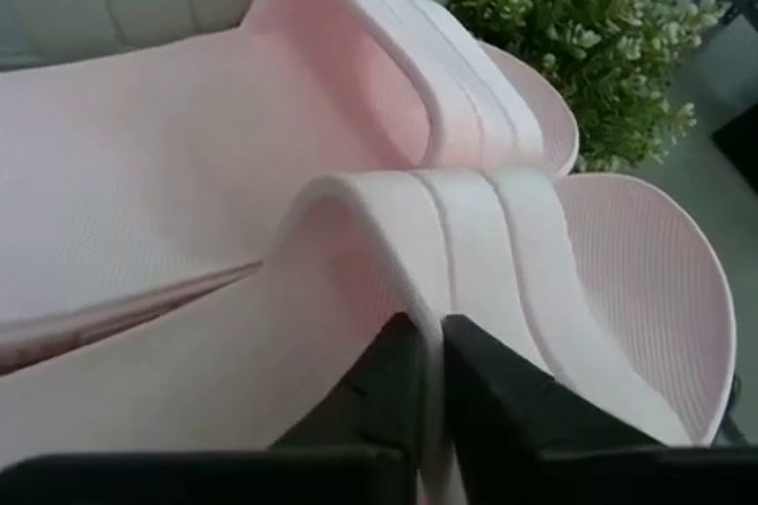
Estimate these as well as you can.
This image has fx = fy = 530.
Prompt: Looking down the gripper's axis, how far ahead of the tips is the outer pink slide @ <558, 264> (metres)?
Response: 0.028

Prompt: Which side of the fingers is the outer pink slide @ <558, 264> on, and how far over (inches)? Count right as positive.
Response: +1.2

